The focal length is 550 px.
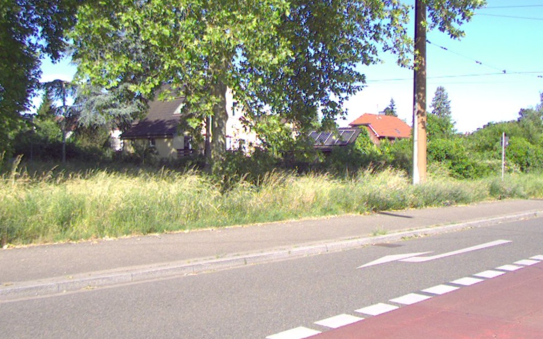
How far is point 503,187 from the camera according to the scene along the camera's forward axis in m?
21.2

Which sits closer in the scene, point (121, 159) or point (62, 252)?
point (62, 252)

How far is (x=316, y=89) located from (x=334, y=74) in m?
3.76

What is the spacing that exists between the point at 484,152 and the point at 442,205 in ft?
75.5

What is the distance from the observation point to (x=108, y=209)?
973cm

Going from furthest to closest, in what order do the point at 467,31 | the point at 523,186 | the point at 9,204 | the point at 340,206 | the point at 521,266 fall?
the point at 523,186 → the point at 467,31 → the point at 340,206 → the point at 9,204 → the point at 521,266

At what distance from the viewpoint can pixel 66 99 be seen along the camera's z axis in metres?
53.6

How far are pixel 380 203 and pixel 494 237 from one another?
155 inches

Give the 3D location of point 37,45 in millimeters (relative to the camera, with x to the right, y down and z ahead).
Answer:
(-10652, -5442, 23905)

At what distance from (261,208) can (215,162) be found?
390cm

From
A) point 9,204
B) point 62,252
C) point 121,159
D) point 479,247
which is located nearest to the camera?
point 62,252

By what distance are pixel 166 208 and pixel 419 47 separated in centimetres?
1310

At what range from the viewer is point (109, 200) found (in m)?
10.2

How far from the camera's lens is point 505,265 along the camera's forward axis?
8503mm

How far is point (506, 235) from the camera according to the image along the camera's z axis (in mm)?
11975

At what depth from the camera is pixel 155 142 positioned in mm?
43547

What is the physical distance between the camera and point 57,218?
916cm

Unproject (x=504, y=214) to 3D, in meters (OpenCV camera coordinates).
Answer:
(6.21, 1.18, 15.59)

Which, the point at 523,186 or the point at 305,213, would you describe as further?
the point at 523,186

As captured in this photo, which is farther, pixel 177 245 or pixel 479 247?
pixel 479 247

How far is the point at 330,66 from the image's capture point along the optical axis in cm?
1765

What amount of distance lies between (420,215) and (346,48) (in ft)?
16.1

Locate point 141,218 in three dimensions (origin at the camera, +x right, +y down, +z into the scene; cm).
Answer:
(-242, 87, 996)
